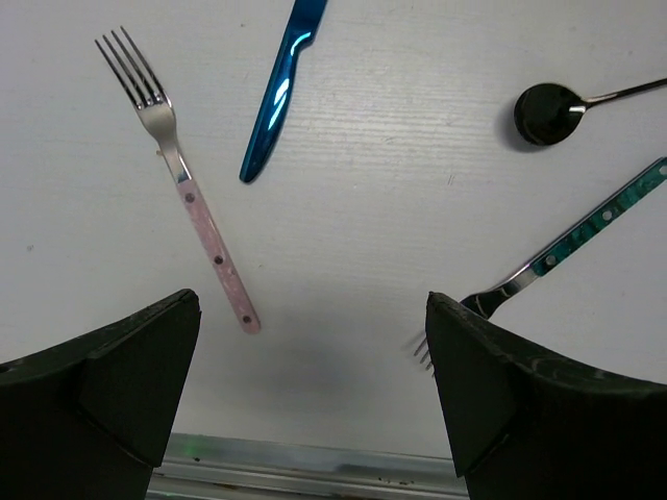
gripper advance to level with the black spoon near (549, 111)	144 mm
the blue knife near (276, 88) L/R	left
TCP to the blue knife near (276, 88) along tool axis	174 mm
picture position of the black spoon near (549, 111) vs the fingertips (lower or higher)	higher
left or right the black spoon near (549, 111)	right
